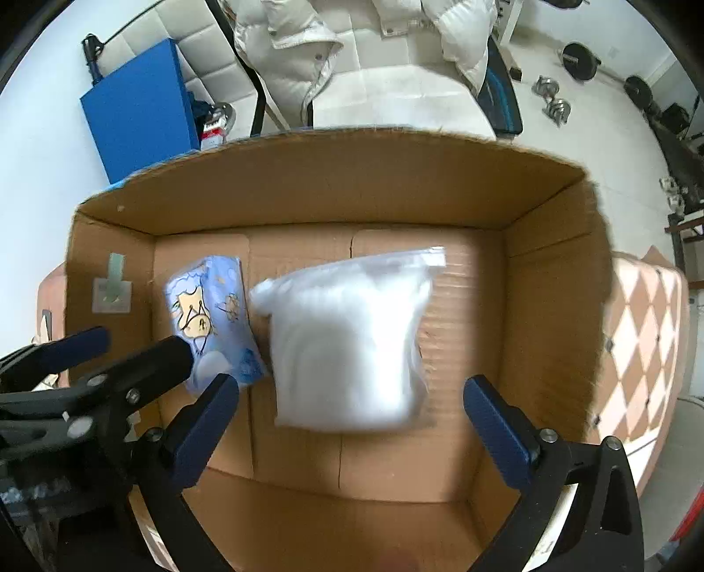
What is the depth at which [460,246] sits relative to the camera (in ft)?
0.617

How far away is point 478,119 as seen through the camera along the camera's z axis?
1.587ft

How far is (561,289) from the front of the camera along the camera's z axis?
11.2cm

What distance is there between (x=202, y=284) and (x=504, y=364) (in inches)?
9.15

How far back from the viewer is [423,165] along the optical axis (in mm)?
110

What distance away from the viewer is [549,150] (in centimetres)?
84.0

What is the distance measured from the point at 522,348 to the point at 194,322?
235 millimetres

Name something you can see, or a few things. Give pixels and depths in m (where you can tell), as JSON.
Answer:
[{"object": "open cardboard box", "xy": [335, 185], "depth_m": 0.136}, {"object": "blue box", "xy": [141, 106]}]

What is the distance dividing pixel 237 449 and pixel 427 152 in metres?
0.271

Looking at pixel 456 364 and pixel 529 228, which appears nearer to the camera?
pixel 529 228

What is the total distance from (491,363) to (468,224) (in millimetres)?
106

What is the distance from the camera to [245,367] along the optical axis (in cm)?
17.6

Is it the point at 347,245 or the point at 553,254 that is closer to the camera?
the point at 553,254

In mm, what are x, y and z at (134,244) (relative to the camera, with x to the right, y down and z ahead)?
(-206, -52, 195)

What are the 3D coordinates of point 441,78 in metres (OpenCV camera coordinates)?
(0.234, -0.567, 0.496)

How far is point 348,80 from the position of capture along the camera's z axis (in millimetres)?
523

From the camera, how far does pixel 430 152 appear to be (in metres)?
0.098

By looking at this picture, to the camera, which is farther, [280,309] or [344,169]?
[280,309]
